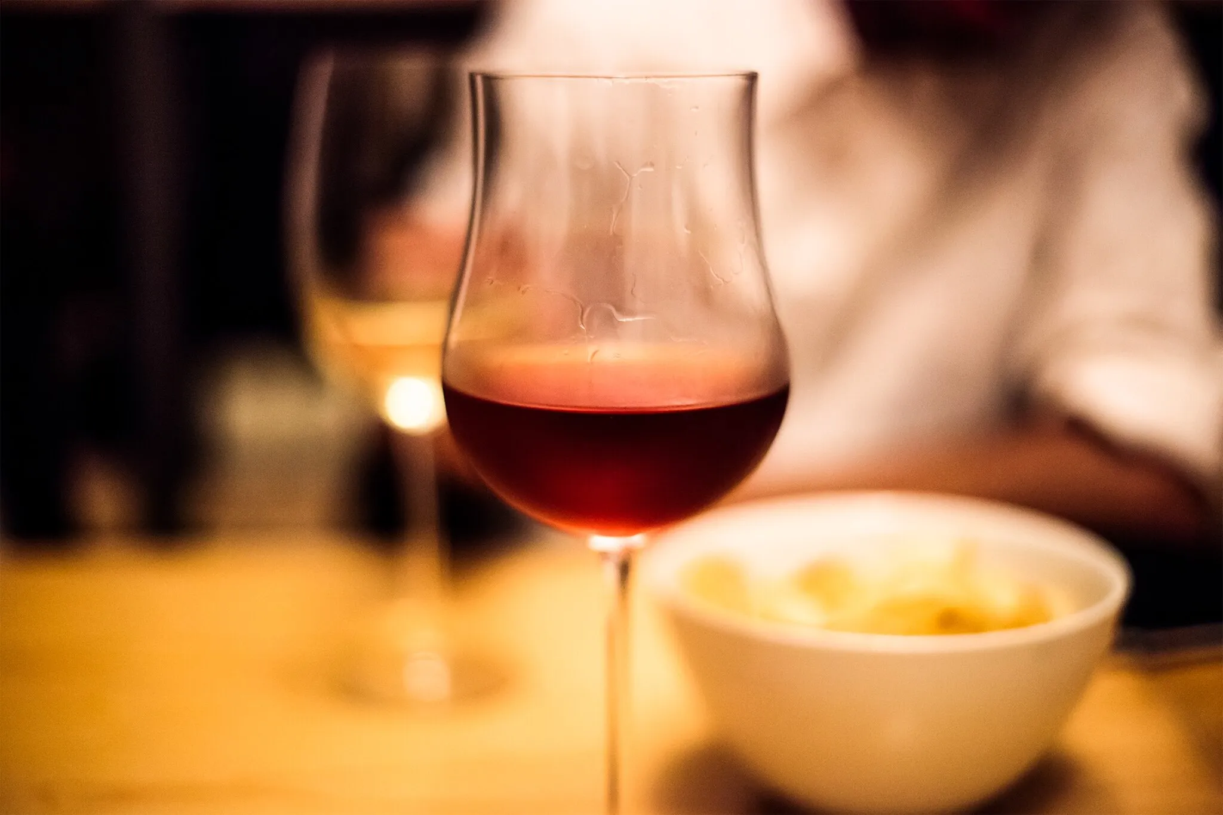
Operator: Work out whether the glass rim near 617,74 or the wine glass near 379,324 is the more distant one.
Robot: the wine glass
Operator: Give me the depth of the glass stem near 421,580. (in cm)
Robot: 60.5 centimeters
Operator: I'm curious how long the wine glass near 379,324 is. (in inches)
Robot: 7.7 inches
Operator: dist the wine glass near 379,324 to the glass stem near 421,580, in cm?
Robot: 9.5 centimeters
